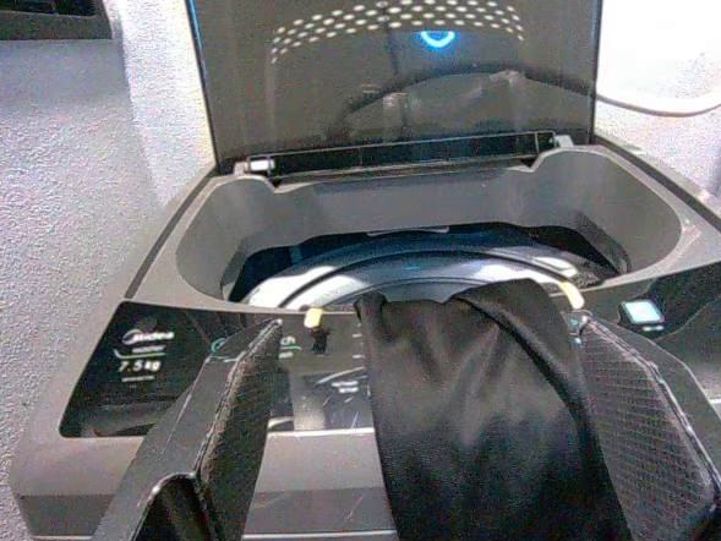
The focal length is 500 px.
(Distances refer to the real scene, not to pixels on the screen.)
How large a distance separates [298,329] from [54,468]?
0.462 feet

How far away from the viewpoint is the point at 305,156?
54.7 cm

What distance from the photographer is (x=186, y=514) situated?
0.068 metres

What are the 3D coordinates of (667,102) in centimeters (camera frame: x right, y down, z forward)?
(33.1, -18.1, 52.5)

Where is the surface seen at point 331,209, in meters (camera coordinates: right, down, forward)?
(-0.033, -0.069, 0.560)

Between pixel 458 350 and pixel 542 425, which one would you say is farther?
pixel 458 350

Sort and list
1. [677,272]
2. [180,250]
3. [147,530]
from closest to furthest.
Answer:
[147,530] < [677,272] < [180,250]

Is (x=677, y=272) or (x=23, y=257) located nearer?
(x=677, y=272)

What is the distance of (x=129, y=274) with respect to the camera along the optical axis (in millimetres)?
359

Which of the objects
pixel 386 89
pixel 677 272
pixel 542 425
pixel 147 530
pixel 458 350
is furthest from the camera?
pixel 386 89

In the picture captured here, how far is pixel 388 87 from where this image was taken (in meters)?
0.539

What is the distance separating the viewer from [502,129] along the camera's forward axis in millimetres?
553

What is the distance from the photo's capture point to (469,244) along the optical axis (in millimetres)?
603

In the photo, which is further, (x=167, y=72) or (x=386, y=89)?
(x=167, y=72)

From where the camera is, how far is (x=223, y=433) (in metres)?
0.075

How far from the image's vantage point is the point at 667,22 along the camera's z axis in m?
0.625

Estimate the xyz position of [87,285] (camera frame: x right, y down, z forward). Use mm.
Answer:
(-293, 16, 533)

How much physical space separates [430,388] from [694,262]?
0.664 ft

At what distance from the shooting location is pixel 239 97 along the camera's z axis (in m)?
0.531

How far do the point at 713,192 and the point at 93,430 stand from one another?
32.75 inches

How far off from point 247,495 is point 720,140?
83.6cm

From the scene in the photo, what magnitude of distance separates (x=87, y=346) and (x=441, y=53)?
0.434 meters

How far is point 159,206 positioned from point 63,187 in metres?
0.231
